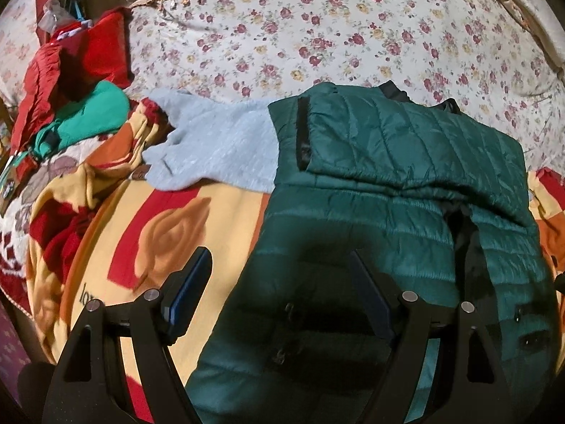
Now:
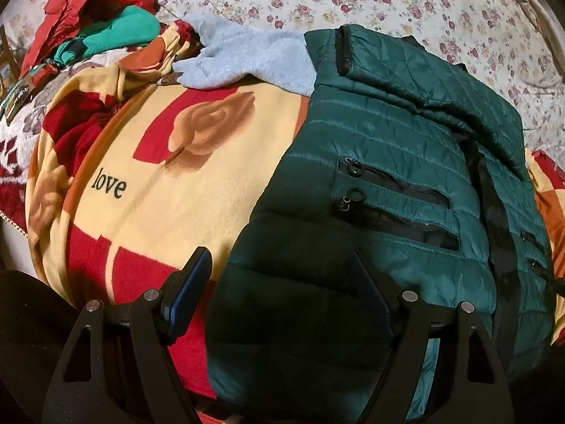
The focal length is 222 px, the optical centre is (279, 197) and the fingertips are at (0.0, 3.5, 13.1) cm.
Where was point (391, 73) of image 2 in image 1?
[361, 154]
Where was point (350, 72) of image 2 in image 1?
[309, 167]
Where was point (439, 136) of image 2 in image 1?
[420, 225]
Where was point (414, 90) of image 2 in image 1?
[389, 174]
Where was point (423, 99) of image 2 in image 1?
[400, 183]
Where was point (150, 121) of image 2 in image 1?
[120, 234]
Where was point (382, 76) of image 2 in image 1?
[348, 166]
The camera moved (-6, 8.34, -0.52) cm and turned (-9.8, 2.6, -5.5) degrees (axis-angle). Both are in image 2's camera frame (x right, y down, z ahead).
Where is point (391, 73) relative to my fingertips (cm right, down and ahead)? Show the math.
Same point in image 1: (361, 154)
Lens distortion: too large to triangulate
Depth by eye ~ 22.4 cm
Right of the camera ~ 14.4 cm
Down from the camera ~ -15.8 cm
From the fingertips = (right, down, depth) - fingertips = (14.4, -15.8, 22.4) - (0.0, 3.5, 13.1) = (14.4, -19.3, 9.3) cm
If I closed now, would that point be between the fingertips? no
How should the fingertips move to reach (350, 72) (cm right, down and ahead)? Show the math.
Same point in image 1: (309, 167)
Lens distortion: too large to triangulate
Depth by eye ~ 22.9 cm
Right of the camera ~ 8.6 cm
Down from the camera ~ -15.2 cm
From the fingertips = (right, down, depth) - fingertips = (8.6, -15.2, 22.9) - (0.0, 3.5, 13.1) = (8.6, -18.7, 9.8) cm
If I closed now, would that point be between the fingertips? no
